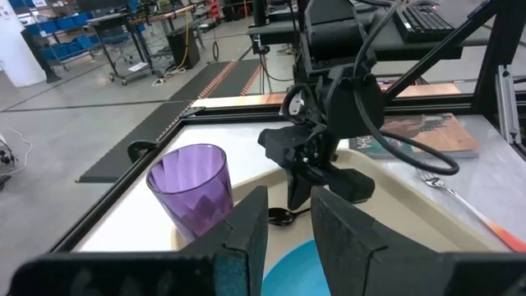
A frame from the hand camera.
Give the lateral move that would center the gripper on the tray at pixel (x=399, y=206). In centimetres, please. No need to be exact. Answer in JSON. Count left as positive.
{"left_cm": -19}
Distance of the dark spoon from the gripper fingertips (centimetres)? No need to be exact. Answer in JSON.
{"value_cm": 32}
What is the vertical displacement of the plate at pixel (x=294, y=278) from the gripper axis in the gripper's frame (centimetres)? No need to be exact. Answer in JSON. Use signs: + is down.
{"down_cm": 20}
how far till the fingertips are even with the cup
In centimetres, please. No need to be exact. Answer in JSON.
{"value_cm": 23}
Need the vertical delta between the gripper's pointing axis and the tray in end-effector coordinates. In centimetres, please. No need to be exact. Answer in JSON. Count down as positive.
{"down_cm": 16}
After a 8 cm push forward along its pointing axis, is the end effector still shy of the plate? Answer in JSON.
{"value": true}
Sideways move to line up with the cup, please. In centimetres, please. No need to be exact. Answer in JSON. Count left as positive.
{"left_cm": 12}
